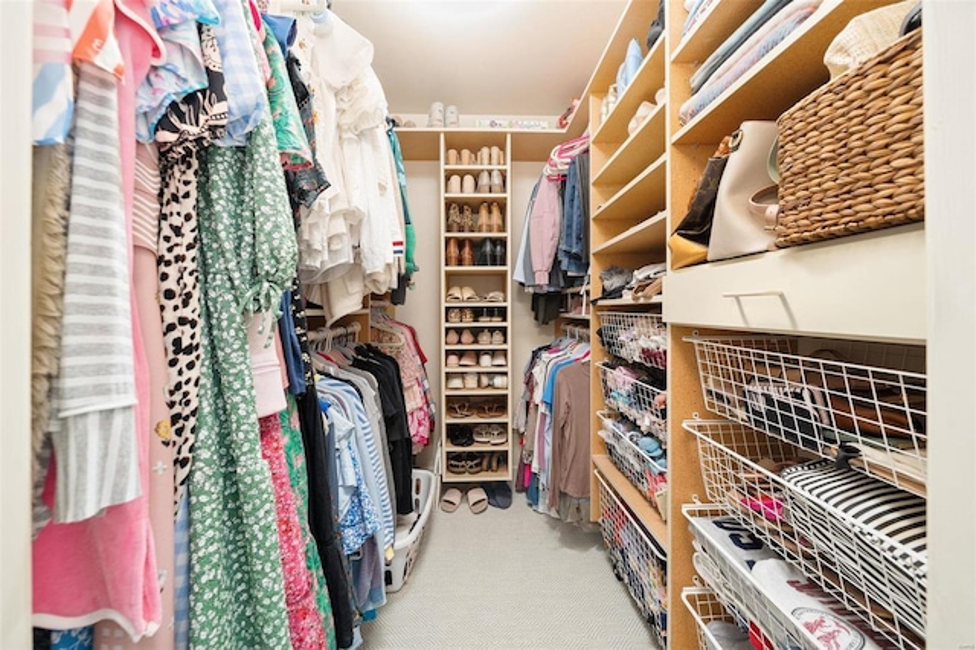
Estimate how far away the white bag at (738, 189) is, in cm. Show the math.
Endpoints: (744, 122), (741, 256)
Physical span ≈ 25.5 cm
Apparent span = sqrt((744 - 741)^2 + (256 - 122)^2) = 134 px
Focal length ≈ 380 px
Depth = focal length * physical span / apparent span = 380 * 25.5 / 134 = 72.3 cm
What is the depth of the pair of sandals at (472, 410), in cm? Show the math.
Endpoints: (445, 409), (507, 409)
Physical span ≈ 38.1 cm
Apparent span = 507 - 445 = 62 px
Depth = focal length * physical span / apparent span = 380 * 38.1 / 62 = 233.5 cm
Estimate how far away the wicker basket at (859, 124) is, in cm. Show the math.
Endpoints: (911, 31), (911, 223)
Physical span ≈ 23.8 cm
Apparent span = 223 - 31 = 192 px
Depth = focal length * physical span / apparent span = 380 * 23.8 / 192 = 47.1 cm
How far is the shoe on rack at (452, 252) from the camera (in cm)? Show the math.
Endpoints: (452, 237), (452, 266)
Physical span ≈ 17.1 cm
Apparent span = 266 - 237 = 29 px
Depth = focal length * physical span / apparent span = 380 * 17.1 / 29 = 224.1 cm
